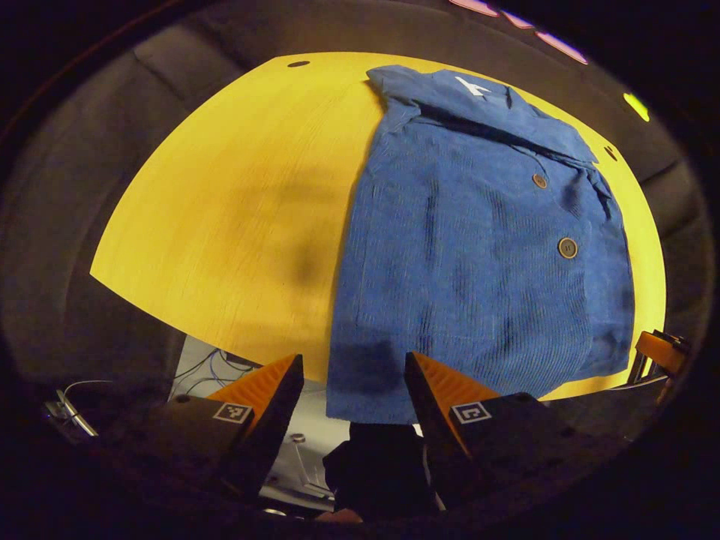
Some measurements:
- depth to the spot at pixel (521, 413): 0.061m
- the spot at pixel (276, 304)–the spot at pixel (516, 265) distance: 0.219m
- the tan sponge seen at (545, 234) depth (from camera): Can't see any tan sponge
